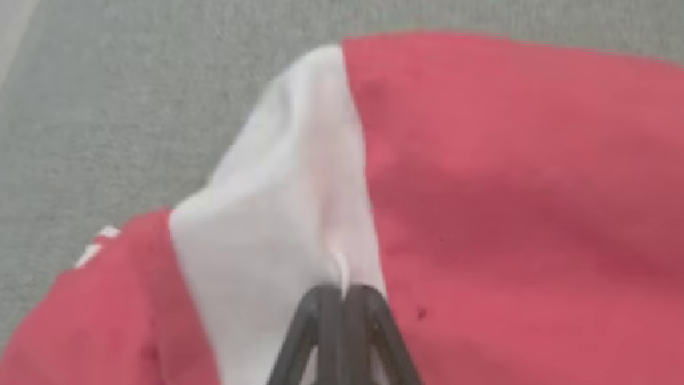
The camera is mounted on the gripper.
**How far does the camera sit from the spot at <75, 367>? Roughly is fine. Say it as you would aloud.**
fifteen centimetres

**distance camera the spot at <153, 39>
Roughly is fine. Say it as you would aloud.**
twenty-two centimetres

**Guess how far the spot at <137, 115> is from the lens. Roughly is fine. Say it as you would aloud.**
twenty centimetres

